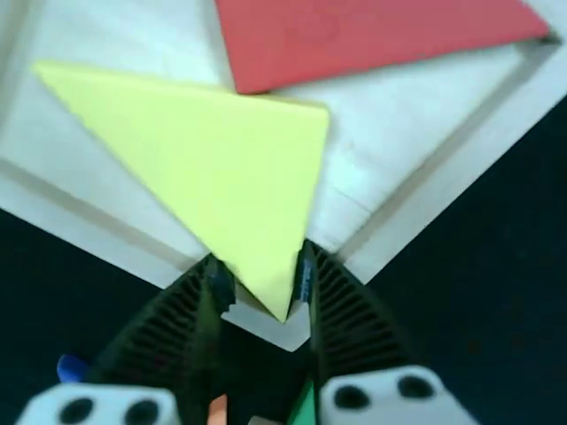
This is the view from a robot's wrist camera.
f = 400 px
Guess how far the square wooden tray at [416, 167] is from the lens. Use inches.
4.6 inches
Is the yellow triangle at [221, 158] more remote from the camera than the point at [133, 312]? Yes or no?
no
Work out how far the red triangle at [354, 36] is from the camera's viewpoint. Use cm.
10.0 centimetres
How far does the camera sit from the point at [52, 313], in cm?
13.6 centimetres
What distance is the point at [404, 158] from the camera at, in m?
0.116 metres
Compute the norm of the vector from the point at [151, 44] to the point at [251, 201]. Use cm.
5.0 centimetres
